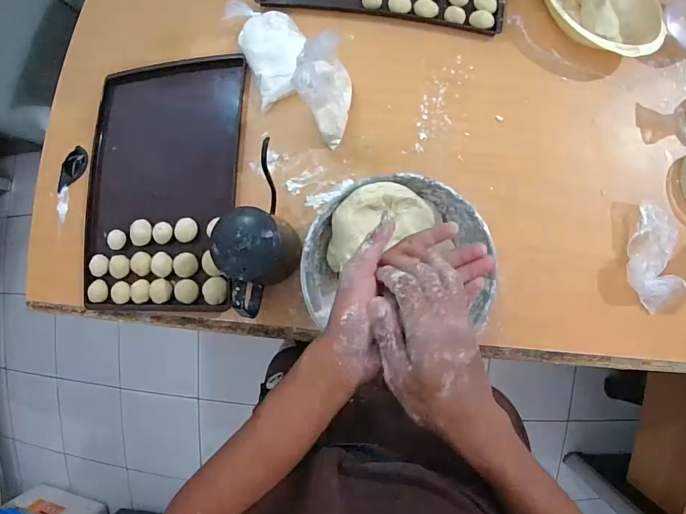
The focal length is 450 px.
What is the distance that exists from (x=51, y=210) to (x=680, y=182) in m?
1.009

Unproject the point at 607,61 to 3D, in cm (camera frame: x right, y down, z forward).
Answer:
(41.0, -33.2, 57.9)

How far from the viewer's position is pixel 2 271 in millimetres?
1398

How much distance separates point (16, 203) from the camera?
1412 millimetres

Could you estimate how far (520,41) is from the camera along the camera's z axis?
59.1 centimetres

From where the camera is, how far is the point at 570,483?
1.151 metres

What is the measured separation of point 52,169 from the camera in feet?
2.057

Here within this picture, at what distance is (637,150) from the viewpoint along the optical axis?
574 mm

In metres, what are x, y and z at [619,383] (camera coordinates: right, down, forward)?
(0.861, 0.367, 1.168)

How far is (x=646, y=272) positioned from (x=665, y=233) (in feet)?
0.214

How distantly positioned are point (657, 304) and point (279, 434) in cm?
57.4

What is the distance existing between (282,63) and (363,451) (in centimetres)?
49.9

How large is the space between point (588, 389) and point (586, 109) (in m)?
1.028

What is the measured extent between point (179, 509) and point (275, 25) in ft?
1.949

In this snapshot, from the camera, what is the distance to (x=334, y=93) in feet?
1.882

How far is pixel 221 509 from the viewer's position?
305 mm

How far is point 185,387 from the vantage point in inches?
52.48

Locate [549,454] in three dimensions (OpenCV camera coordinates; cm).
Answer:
(67.1, 62.2, 123.6)
